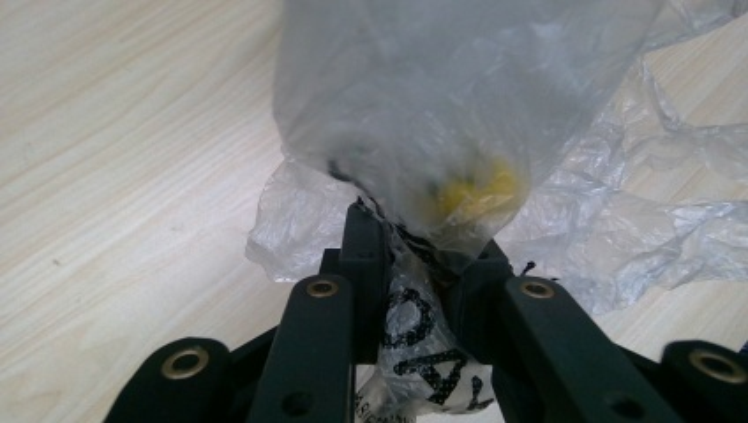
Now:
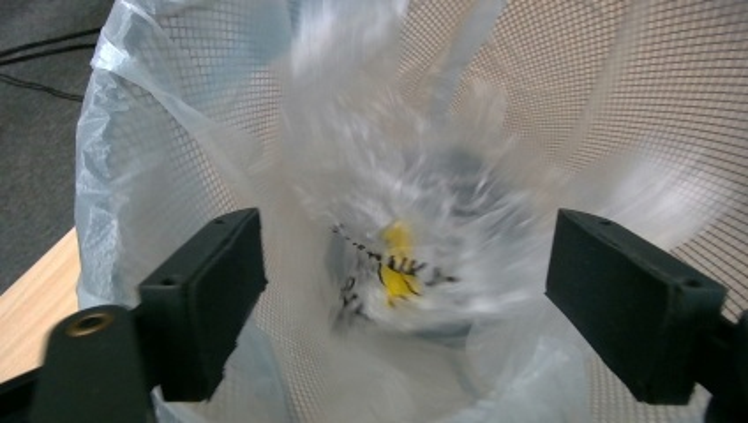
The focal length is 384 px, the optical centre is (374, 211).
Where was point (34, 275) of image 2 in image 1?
out of view
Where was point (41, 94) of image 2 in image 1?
out of view
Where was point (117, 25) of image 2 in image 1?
out of view
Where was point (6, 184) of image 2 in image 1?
out of view
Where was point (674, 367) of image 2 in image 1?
on the gripper
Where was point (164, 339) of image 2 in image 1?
on the gripper
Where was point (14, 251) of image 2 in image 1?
out of view
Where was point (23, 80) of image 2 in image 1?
out of view
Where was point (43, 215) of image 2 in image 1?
out of view
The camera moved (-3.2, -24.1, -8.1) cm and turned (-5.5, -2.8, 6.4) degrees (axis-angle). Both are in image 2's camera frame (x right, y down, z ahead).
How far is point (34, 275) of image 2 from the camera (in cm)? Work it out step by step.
Same point in image 1: out of view, so can't triangulate
Depth ≈ 37.8 cm
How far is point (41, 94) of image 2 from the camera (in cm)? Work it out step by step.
Same point in image 1: out of view, so can't triangulate
Depth ≈ 116.7 cm
